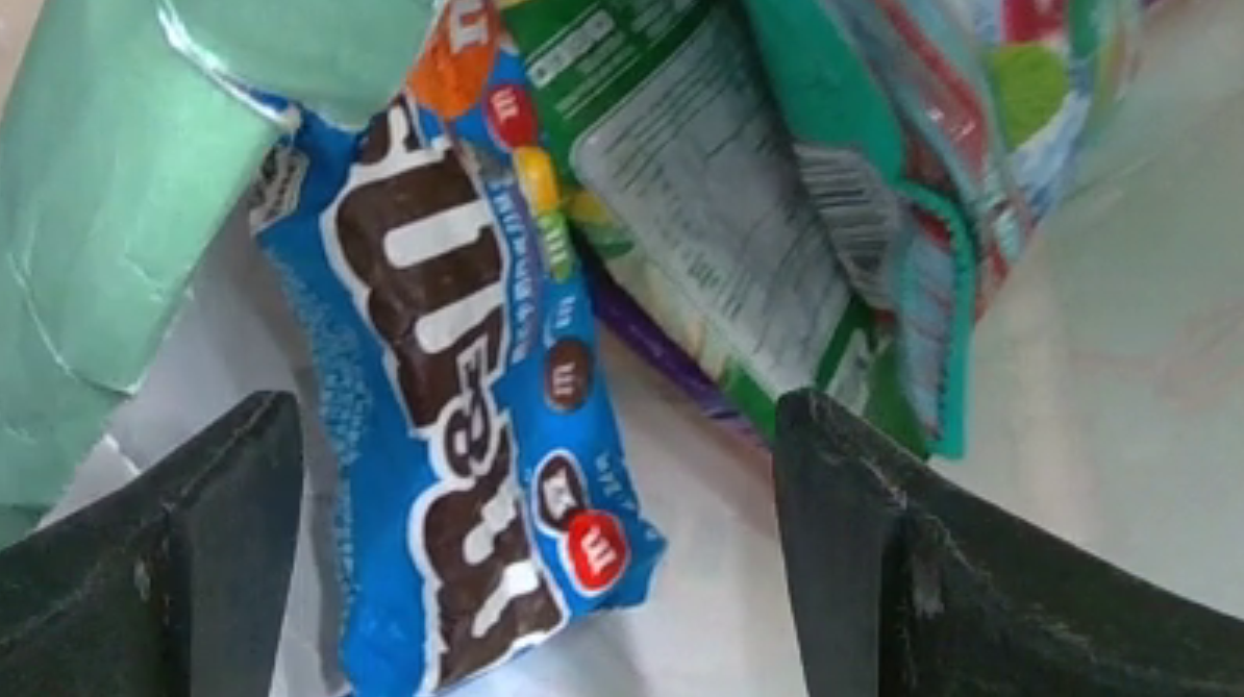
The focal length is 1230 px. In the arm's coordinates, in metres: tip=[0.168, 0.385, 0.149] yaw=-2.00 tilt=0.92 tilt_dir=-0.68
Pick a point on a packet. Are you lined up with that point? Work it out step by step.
Packet: pixel (411, 232)
Going straight down, the gripper lands at: (503, 400)
Offset right in the image ~ -0.013 m
Offset up in the image ~ 0.021 m
Image right, in the arm's axes = (cos(yaw), sin(yaw)) = (cos(-2.00), sin(-2.00)) = (-0.416, -0.909)
Image up, in the arm's axes = (-sin(yaw), cos(yaw)) = (0.909, -0.416)
Move = offset right * image right + offset up * image up = -0.013 * (-0.416, -0.909) + 0.021 * (0.909, -0.416) = (0.024, 0.003) m
New position = tip + move = (0.168, 0.385) + (0.024, 0.003) = (0.192, 0.388) m
Length of the move = sqrt(0.024**2 + 0.003**2) = 0.024 m
Lined up (within 0.02 m)? 0.024 >= 0.02, so no
